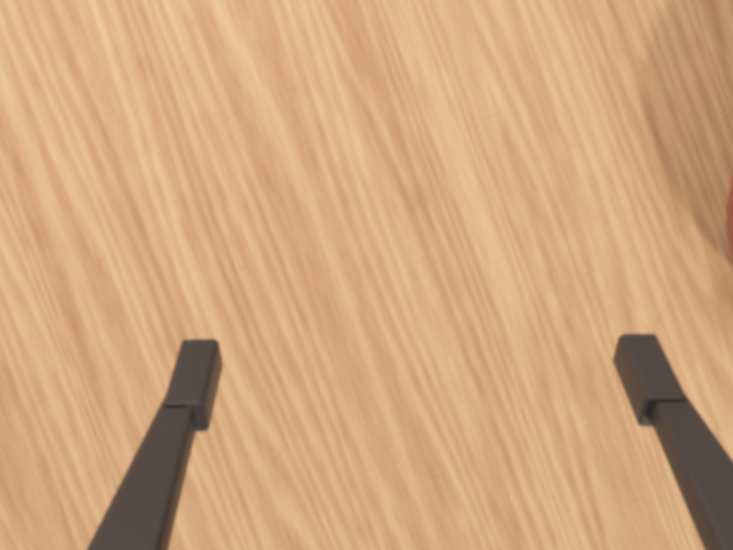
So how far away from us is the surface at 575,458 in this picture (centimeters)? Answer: roughly 38 centimeters
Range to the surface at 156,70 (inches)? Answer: roughly 15 inches
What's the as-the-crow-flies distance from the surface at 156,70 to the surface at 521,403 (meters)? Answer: roughly 0.26 meters
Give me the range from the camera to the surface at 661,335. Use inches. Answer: roughly 15 inches
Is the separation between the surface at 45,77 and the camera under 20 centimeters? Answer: no
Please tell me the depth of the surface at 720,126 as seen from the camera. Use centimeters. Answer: roughly 39 centimeters
